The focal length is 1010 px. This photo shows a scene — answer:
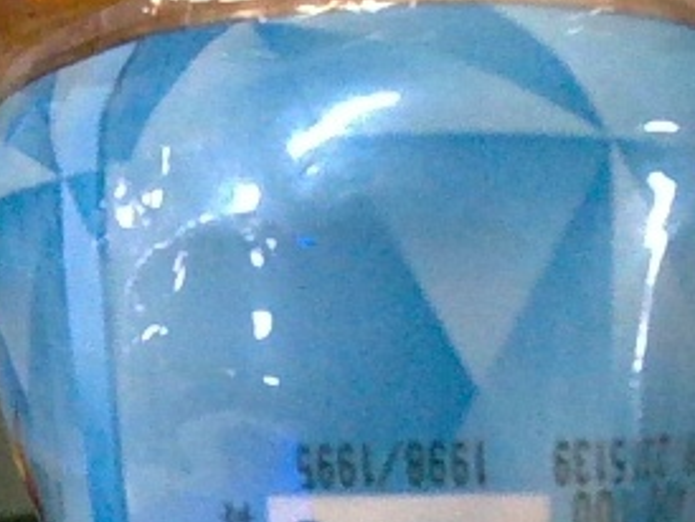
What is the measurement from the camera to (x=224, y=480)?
0.208 feet

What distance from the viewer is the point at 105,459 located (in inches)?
2.59

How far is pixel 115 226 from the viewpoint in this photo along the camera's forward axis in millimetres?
65

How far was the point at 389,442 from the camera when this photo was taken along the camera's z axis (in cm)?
6.3

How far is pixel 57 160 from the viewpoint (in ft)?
0.220

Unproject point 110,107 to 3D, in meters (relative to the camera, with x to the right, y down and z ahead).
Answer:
(-0.016, -0.010, 0.067)

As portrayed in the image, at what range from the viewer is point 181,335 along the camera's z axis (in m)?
0.064

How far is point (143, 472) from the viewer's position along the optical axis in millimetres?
65

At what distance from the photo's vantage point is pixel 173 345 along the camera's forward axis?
6.4 cm

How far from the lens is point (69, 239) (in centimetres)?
6.6
